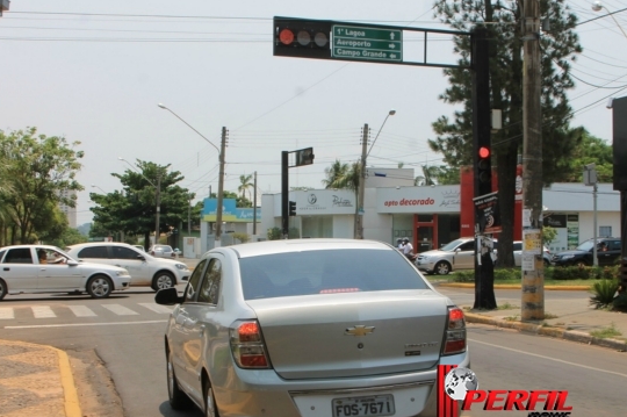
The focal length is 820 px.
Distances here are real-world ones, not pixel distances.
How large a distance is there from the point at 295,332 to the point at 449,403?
1267 millimetres

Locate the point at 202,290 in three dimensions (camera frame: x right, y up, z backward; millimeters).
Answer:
(-985, -732, -7321)

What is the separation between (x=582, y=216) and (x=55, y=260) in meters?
36.9

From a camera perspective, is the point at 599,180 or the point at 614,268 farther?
the point at 599,180

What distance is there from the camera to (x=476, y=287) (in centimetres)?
1873

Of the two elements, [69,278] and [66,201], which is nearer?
[69,278]

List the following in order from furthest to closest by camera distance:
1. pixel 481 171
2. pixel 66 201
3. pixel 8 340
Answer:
pixel 66 201 > pixel 481 171 > pixel 8 340

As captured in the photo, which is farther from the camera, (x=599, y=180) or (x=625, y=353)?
(x=599, y=180)

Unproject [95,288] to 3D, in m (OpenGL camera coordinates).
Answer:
(-6.52, -2.40, -24.62)

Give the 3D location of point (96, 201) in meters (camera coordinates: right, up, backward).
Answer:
(-18.72, 0.60, -71.08)

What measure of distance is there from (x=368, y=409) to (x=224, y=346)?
3.60 feet

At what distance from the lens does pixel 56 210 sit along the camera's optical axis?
58524mm

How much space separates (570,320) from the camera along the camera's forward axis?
16063 millimetres

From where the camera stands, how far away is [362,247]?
680cm

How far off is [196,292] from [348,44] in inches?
456

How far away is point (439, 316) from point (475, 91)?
44.3ft

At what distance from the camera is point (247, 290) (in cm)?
614

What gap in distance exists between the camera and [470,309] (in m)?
18.8

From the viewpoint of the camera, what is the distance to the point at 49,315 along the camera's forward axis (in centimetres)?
1947

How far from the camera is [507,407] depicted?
7.73 m

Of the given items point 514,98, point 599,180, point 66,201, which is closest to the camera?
point 514,98

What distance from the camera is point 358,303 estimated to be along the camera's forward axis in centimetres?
574

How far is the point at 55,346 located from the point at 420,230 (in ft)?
146
